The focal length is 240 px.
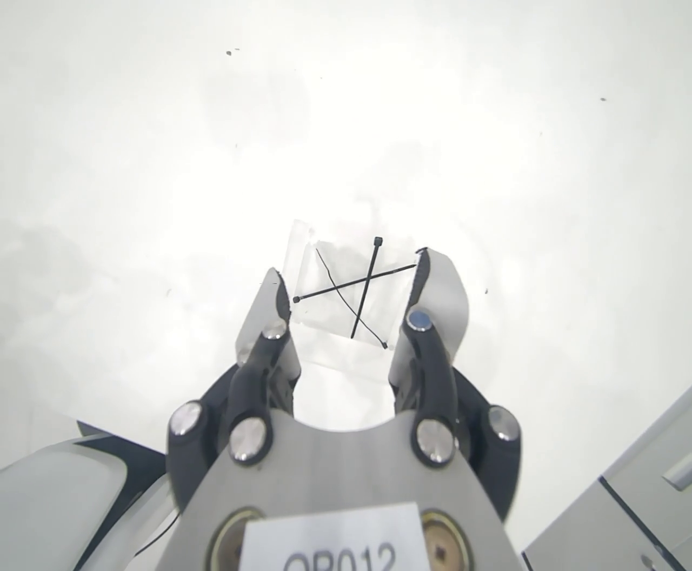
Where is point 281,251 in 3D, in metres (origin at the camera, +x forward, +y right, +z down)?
(0.191, -0.064, -0.013)

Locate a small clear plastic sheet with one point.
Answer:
[319, 316]

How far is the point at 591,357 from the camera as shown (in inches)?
7.88

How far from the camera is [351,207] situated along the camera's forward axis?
7.05 inches

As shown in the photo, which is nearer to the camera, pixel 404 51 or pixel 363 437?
pixel 363 437

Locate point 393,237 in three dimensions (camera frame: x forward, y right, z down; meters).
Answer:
(0.183, 0.023, -0.023)

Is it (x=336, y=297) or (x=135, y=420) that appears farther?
(x=135, y=420)

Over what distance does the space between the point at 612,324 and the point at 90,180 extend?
1.377ft

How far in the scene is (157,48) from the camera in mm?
153

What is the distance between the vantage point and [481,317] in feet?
0.643

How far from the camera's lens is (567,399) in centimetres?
21.1

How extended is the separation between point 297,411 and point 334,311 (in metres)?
0.112

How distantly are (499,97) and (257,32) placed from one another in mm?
158

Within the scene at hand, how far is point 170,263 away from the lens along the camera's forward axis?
0.198 meters

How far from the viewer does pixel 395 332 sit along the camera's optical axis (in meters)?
0.204

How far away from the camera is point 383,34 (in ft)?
0.482

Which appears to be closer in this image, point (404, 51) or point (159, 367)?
point (404, 51)

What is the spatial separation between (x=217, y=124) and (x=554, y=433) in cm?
37.8
